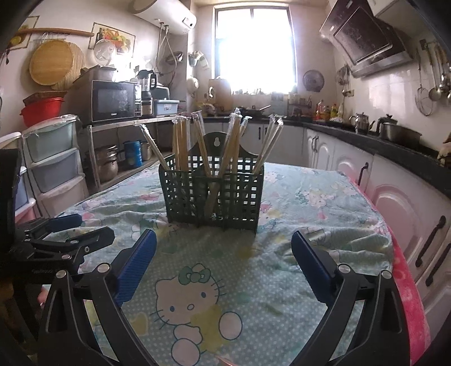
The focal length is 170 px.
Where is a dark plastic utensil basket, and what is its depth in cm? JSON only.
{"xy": [185, 189], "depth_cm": 29.4}
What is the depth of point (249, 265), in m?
0.227
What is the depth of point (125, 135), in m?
1.419
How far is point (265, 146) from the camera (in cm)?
24.5
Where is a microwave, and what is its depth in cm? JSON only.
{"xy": [96, 100], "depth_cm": 71.1}
